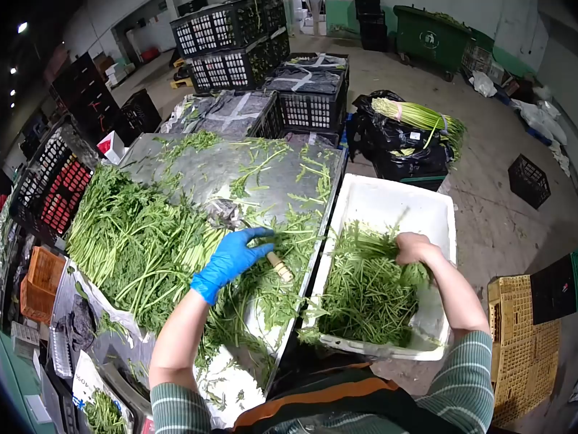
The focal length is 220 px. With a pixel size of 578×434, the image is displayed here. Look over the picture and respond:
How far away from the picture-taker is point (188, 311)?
281mm

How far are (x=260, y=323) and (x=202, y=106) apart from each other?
48.31 inches

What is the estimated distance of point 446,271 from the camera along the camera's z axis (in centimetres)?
30.7

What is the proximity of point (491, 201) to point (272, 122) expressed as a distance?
1972 mm

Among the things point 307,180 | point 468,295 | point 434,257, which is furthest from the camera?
point 307,180

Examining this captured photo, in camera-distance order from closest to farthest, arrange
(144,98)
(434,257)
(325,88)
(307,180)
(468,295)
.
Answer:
(468,295), (434,257), (307,180), (325,88), (144,98)

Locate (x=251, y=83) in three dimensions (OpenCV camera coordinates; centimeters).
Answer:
(-24.0, -82.1, 117.2)

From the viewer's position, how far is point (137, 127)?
88.29 inches

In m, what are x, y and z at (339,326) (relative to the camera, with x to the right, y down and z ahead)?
(0.186, 0.408, 0.743)

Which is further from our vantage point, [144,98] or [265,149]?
[144,98]

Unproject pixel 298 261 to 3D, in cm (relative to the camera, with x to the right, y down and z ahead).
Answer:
(2.3, 11.2, 54.7)

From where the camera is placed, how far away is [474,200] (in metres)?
1.398

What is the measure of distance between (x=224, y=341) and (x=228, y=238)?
297 millimetres

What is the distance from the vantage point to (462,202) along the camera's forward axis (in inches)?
56.25

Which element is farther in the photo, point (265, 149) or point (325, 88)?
point (325, 88)

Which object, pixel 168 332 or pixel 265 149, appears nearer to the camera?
pixel 168 332

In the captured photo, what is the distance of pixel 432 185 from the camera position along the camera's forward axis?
124.6 centimetres

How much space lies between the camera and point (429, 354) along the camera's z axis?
443mm

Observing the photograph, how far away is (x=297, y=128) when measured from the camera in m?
1.325

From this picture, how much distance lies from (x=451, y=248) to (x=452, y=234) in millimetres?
52

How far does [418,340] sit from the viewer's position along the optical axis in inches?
23.34

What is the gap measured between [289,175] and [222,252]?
0.419m

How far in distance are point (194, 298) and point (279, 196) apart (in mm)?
426
